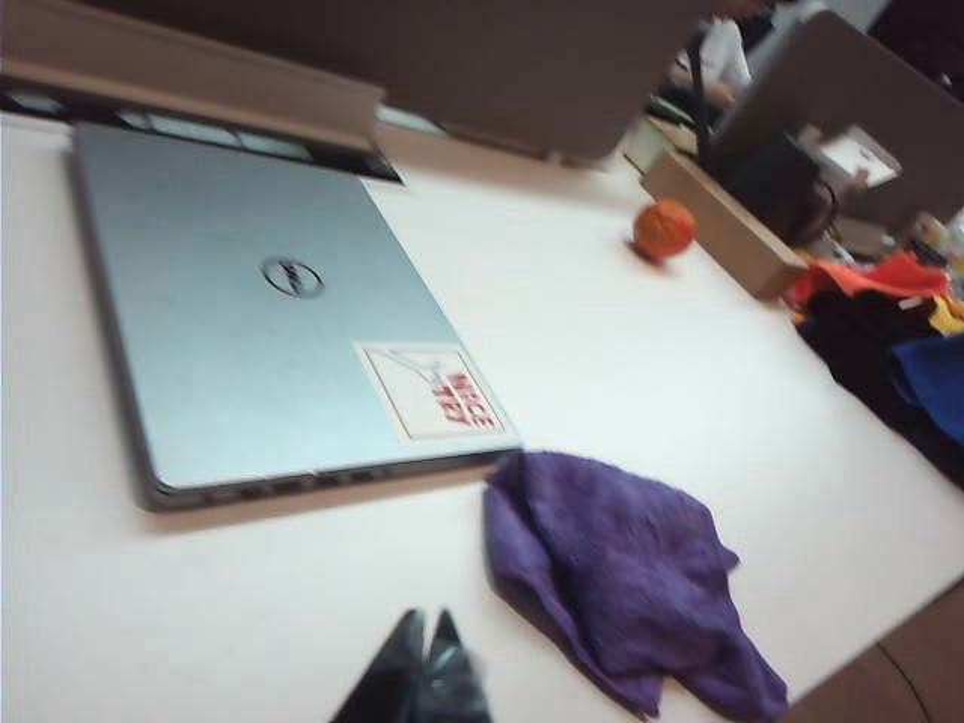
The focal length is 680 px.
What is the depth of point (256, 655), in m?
0.297
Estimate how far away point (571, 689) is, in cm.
35.9
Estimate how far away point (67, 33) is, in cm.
57.1
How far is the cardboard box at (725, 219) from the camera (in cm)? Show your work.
Real size: about 8.3 cm
Edge pixels: (701, 244), (740, 205)
Apparent size = sqrt((740 - 701)^2 + (244 - 205)^2) = 55 px
Distance = focal length * real size / apparent size = 680 * 8.3 / 55 = 102.6 cm
